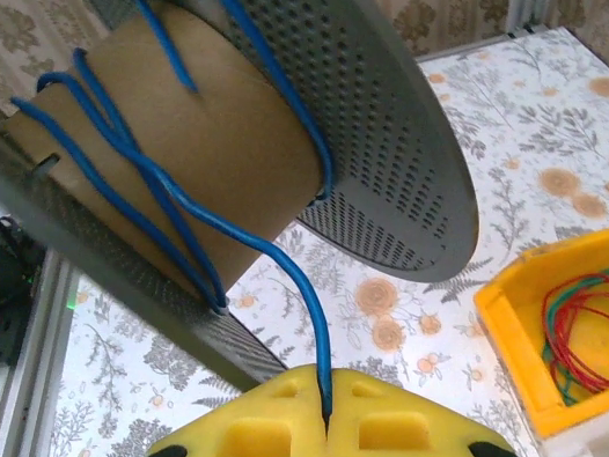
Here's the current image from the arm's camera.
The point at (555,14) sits 65.9 cm from the camera.
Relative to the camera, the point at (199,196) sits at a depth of 12.6 cm.
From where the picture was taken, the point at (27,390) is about 45.5 cm away.
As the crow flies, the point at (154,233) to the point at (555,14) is 75.6 cm.
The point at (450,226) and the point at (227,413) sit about 7.4 cm from each other.
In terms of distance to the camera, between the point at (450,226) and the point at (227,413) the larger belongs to the point at (450,226).
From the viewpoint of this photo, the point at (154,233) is 12.0 cm away.
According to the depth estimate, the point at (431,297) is 42.5 cm from the camera.
